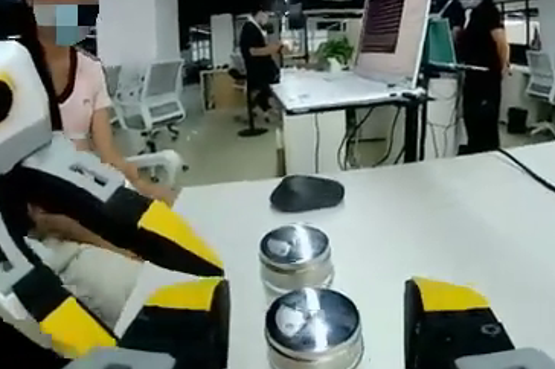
**If the monitor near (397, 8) had been mistakenly moved to exactly where the steel lid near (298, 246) is, which way would it need to go back in the image, right or left?**
Right.

**Suppose you list the objects from nearest to farthest relative to the camera. Is the steel lid listed later than the monitor?**
No.

**If the photo were cut vertically halfway between the monitor and the steel lid, would the steel lid be on the right or left piece?**
Left.

**If I tell someone to run a cable straight from the camera to one object, which needs more cable, the steel lid or the monitor?**
The monitor.

